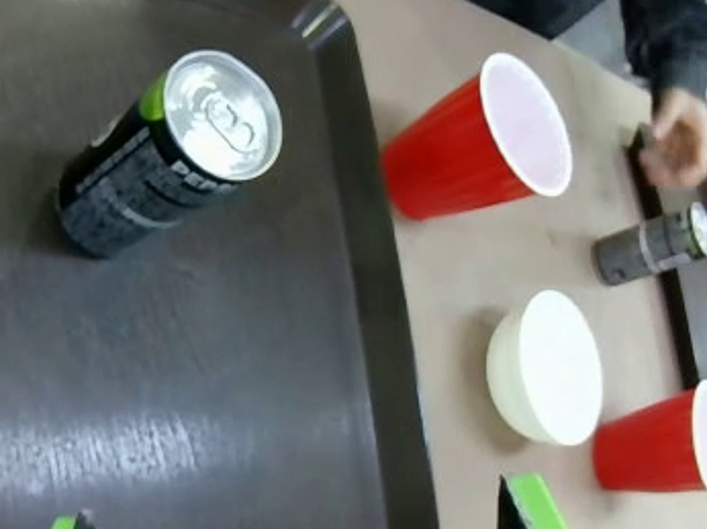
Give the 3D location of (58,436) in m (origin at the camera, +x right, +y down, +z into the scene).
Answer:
(-0.132, 0.079, 0.311)

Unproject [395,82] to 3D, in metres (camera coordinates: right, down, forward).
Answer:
(0.034, -0.140, 0.561)

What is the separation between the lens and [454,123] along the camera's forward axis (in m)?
0.451

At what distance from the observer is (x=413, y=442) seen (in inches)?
17.23

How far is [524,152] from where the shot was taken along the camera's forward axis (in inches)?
18.30

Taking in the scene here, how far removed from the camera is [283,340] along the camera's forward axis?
0.419m

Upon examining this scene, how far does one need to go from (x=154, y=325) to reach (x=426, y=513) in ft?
0.652

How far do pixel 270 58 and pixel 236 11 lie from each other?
0.038 meters

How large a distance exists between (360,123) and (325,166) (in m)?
0.036

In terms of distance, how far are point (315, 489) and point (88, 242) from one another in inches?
7.51

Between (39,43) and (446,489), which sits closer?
(39,43)

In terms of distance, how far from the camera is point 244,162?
0.886 feet

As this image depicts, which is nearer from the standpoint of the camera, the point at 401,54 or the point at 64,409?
the point at 64,409

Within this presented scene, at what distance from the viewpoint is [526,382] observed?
508 millimetres

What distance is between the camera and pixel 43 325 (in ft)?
1.048

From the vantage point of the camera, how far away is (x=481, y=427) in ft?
1.740

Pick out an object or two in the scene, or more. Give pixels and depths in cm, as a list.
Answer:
- can (168,154): 25.7 cm
